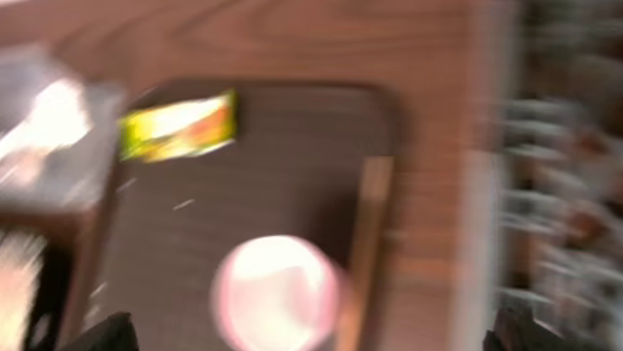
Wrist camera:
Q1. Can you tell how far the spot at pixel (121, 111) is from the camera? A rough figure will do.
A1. 50 centimetres.

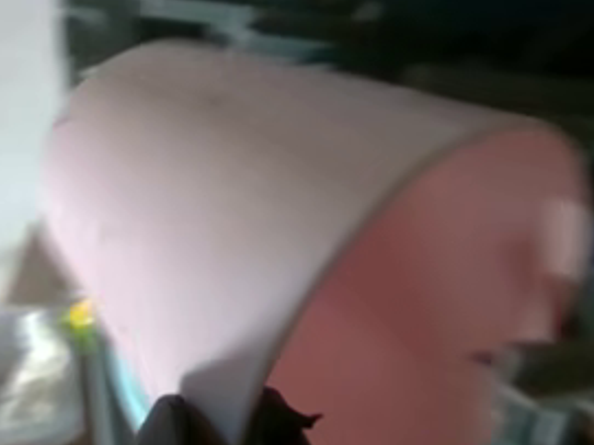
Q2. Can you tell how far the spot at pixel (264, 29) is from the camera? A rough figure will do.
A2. 20 centimetres.

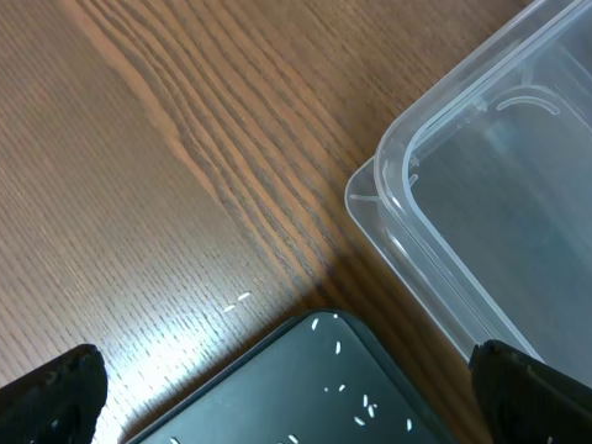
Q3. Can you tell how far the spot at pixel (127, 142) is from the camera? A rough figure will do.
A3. 23 centimetres.

